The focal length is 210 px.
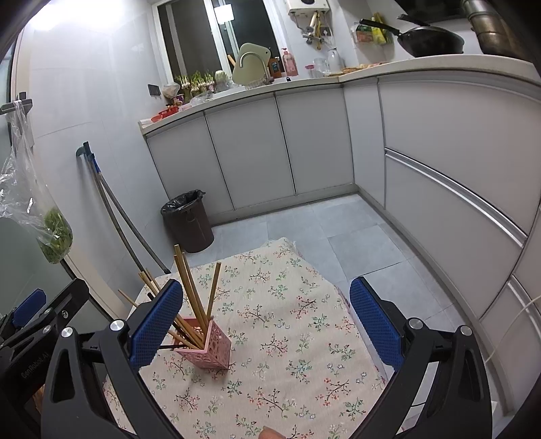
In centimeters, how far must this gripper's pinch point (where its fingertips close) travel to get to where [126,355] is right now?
9.6

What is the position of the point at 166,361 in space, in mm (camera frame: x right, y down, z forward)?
(-228, 315, 356)

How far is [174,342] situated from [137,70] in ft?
5.196

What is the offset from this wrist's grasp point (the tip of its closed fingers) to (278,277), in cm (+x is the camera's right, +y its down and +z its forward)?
(2.9, 10.2, 38.9)

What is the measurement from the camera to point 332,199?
135.5 centimetres

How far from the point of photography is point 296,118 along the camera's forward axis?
1071mm

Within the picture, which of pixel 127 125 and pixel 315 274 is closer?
pixel 315 274

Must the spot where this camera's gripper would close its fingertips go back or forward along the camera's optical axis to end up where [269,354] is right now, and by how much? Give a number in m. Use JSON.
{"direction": "forward", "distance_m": 0.219}

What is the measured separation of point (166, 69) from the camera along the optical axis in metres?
1.322

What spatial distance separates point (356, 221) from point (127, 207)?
1195 mm

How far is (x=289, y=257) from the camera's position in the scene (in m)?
0.574

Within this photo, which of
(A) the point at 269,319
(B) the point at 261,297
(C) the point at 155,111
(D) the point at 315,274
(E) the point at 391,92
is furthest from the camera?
(C) the point at 155,111

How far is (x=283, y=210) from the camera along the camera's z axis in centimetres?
138.0

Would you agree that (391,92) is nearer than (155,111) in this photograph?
Yes

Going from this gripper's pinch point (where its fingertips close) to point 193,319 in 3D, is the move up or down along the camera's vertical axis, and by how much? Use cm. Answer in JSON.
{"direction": "down", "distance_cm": 14.5}

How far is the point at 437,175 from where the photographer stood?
1.638ft

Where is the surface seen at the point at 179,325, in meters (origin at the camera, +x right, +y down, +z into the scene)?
(-0.163, 0.190, 0.330)

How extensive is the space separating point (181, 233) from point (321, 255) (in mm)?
769

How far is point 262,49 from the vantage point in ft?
3.709

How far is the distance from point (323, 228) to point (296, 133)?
1.840ft

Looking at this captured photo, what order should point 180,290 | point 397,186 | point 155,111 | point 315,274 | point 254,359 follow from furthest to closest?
1. point 155,111
2. point 397,186
3. point 315,274
4. point 254,359
5. point 180,290

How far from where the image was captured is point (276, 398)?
265 mm

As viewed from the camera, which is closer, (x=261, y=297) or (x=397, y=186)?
(x=261, y=297)

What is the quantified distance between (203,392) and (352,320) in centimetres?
33.3

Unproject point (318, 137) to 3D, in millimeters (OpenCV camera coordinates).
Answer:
(302, -506, 1134)

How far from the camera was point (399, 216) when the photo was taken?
827 millimetres

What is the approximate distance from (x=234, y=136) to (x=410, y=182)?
93.2 cm
